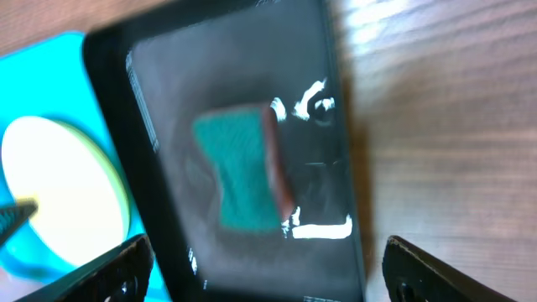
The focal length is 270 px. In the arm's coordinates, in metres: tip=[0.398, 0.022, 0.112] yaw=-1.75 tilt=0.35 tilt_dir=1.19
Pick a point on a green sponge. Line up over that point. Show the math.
Green sponge: at (228, 129)
Going straight down, the gripper lands at: (321, 144)
Gap right in the image ≈ -0.072 m
Gap up in the image ≈ 0.005 m
Image right, in the arm's axes = (cos(yaw), sin(yaw)) = (cos(-1.75), sin(-1.75)) = (-0.178, -0.984)
Image up, in the arm's axes = (-sin(yaw), cos(yaw)) = (0.984, -0.178)
Move = gap right × image right + gap up × image up = -0.072 × (-0.178, -0.984) + 0.005 × (0.984, -0.178) = (0.018, 0.070) m
Goal = tip + move = (0.398, 0.022) + (0.018, 0.070) = (0.416, 0.092) m
Length of the move = √(0.018² + 0.070²) = 0.072 m
Lined up already (within 0.02 m)? 0.072 ≥ 0.02, so no
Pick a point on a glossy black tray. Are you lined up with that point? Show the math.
Glossy black tray: at (204, 55)
Going straight down, the gripper lands at: (321, 144)
Gap right in the image ≈ -0.095 m
Gap up in the image ≈ 0.060 m
Image right, in the arm's axes = (cos(yaw), sin(yaw)) = (cos(-1.75), sin(-1.75)) = (-0.178, -0.984)
Image up, in the arm's axes = (-sin(yaw), cos(yaw)) = (0.984, -0.178)
Move = gap right × image right + gap up × image up = -0.095 × (-0.178, -0.984) + 0.060 × (0.984, -0.178) = (0.076, 0.083) m
Goal = tip + move = (0.398, 0.022) + (0.076, 0.083) = (0.474, 0.105) m
Length of the move = √(0.076² + 0.083²) = 0.113 m
Lined up (within 0.02 m)? 0.113 ≥ 0.02, so no
